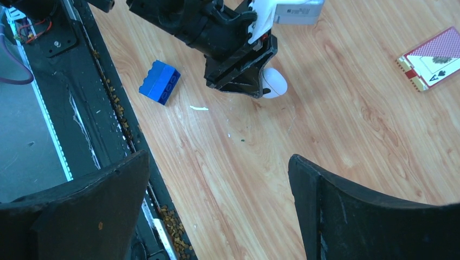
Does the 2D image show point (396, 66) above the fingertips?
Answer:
Yes.
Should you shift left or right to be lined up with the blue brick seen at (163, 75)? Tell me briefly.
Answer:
left
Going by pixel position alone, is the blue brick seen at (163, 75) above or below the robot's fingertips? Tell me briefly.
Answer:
The blue brick seen at (163, 75) appears above the robot's fingertips in the shot.
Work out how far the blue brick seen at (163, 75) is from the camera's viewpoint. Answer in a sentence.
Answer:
I'd estimate 38.9 cm.
